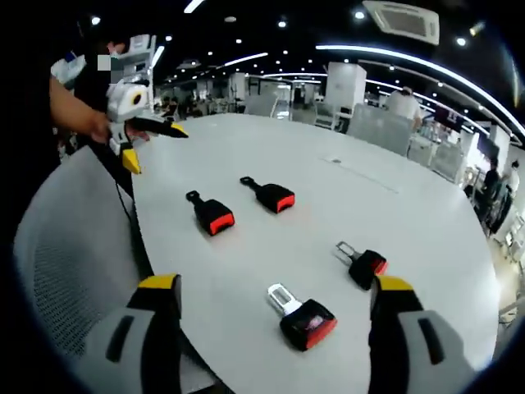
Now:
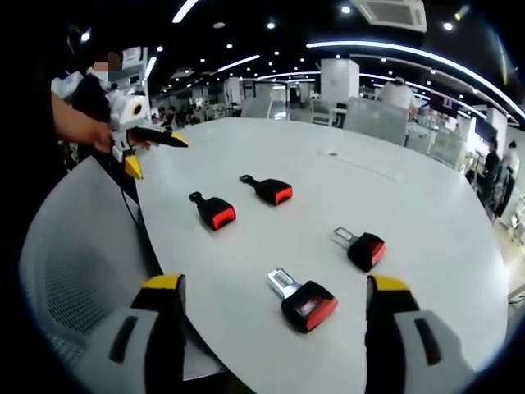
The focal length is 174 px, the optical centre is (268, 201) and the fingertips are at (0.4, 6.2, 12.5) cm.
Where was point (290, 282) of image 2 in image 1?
[290, 299]
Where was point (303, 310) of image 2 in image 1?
[304, 329]
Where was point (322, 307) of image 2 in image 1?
[322, 327]
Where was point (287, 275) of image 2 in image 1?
[287, 291]
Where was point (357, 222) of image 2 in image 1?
[358, 236]
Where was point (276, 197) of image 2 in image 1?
[278, 204]
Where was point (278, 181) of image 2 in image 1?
[280, 187]
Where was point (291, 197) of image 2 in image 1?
[293, 205]
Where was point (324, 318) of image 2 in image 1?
[323, 337]
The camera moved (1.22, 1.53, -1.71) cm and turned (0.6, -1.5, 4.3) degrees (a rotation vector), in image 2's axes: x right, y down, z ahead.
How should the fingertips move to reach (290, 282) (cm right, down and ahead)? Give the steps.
Same point in image 1: (290, 299)
Lens distortion: too large to triangulate
Depth by eye ≈ 19.7 cm
Right of the camera ≈ 2.7 cm
Down from the camera ≈ 10.1 cm
From the fingertips = (right, down, depth) - fingertips = (2.7, 10.1, 19.7) - (0.4, 6.2, 12.5) = (2.3, 3.9, 7.2) cm
Would the fingertips close on that exact spot? no
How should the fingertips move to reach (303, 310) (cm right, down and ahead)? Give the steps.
Same point in image 1: (304, 329)
Lens distortion: too large to triangulate
Depth by eye ≈ 14.6 cm
Right of the camera ≈ 3.5 cm
Down from the camera ≈ 10.9 cm
From the fingertips = (right, down, depth) - fingertips = (3.5, 10.9, 14.6) - (0.4, 6.2, 12.5) = (3.1, 4.7, 2.1) cm
Would the fingertips close on that exact spot? no
